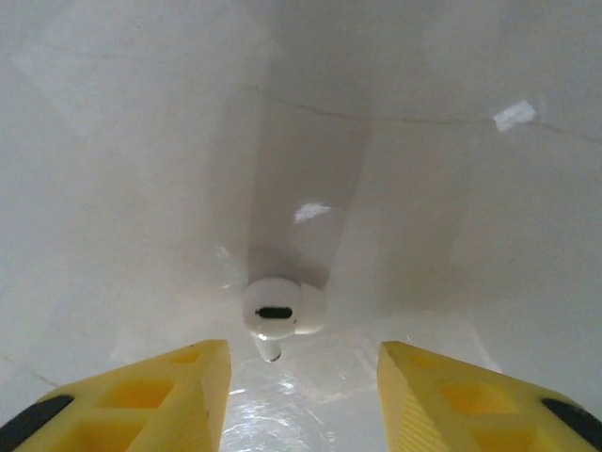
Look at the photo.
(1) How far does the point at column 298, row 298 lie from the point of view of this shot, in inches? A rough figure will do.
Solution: 4 in
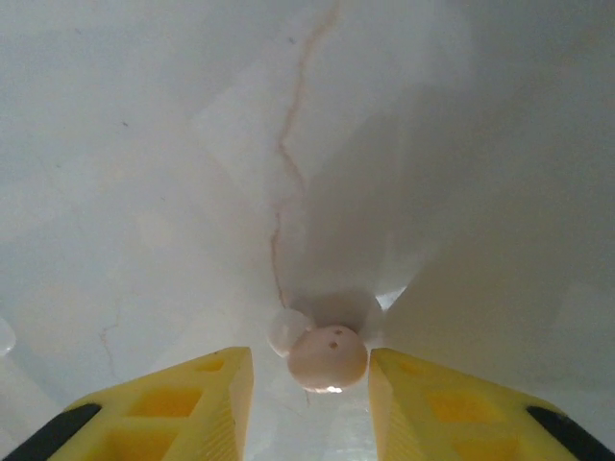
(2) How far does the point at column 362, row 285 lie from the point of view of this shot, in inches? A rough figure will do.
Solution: 3 in
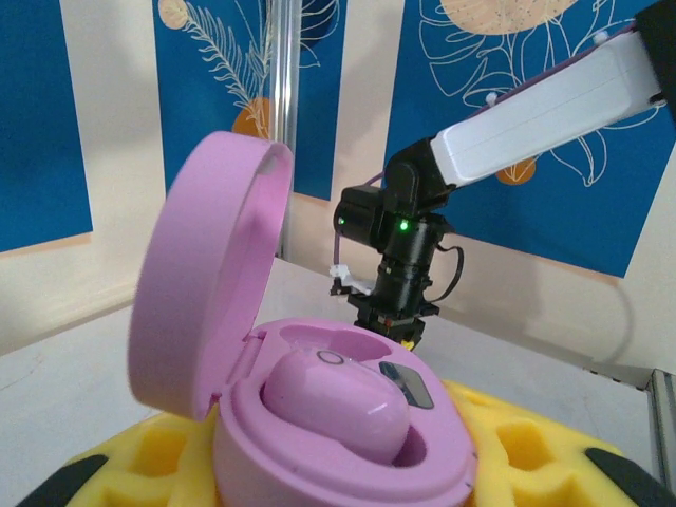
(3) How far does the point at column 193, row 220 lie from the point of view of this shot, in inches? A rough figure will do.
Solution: 3 in
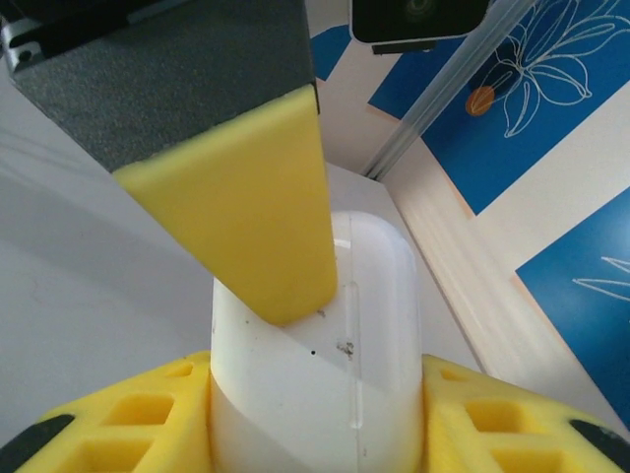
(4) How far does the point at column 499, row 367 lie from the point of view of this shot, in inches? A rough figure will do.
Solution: 24 in
